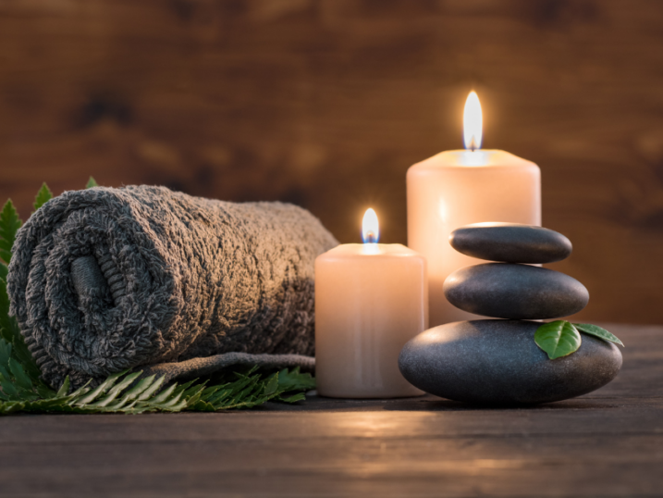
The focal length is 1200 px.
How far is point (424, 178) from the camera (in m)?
0.78
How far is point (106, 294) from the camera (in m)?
0.68
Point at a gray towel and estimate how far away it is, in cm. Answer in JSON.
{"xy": [164, 282], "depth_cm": 66.2}
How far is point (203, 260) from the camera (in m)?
0.70
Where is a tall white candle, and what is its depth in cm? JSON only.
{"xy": [465, 204], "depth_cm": 76.6}
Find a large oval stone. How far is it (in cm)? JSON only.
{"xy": [504, 363], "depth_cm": 66.1}
